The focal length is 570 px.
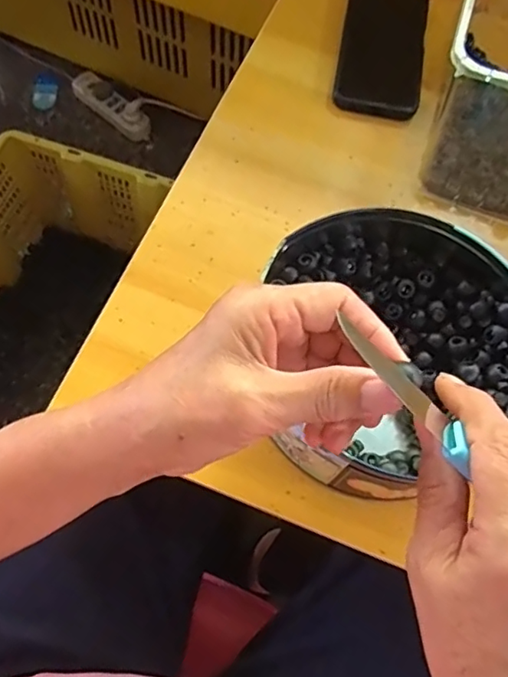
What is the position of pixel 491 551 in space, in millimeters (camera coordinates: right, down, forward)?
(89, 80, 211)

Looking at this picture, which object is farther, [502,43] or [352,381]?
[502,43]

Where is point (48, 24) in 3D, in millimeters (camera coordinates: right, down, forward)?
(-396, -605, 1109)

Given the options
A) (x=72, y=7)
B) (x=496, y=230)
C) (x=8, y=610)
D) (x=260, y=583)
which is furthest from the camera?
(x=72, y=7)

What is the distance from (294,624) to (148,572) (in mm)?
132

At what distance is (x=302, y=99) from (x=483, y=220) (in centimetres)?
19.5

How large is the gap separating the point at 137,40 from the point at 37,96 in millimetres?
262

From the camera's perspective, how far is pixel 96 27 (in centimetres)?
107.0

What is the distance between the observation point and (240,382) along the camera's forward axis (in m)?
0.225

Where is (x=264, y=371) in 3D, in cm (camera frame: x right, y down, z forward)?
(0.4, 1.4, 23.5)

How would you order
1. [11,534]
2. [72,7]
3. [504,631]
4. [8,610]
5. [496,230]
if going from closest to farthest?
[504,631] < [11,534] < [8,610] < [496,230] < [72,7]

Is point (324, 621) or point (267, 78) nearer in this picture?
point (324, 621)

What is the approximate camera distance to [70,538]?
0.454 m

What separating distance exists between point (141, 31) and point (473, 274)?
870 mm

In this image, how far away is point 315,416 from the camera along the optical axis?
9.04 inches

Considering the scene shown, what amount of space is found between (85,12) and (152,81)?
0.159m

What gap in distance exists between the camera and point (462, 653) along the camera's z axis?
0.218m

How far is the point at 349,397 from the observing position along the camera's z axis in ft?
0.763

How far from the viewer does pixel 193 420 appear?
0.225m

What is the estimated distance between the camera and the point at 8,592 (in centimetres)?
43.8

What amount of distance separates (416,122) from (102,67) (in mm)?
835

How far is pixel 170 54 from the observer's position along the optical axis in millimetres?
1044
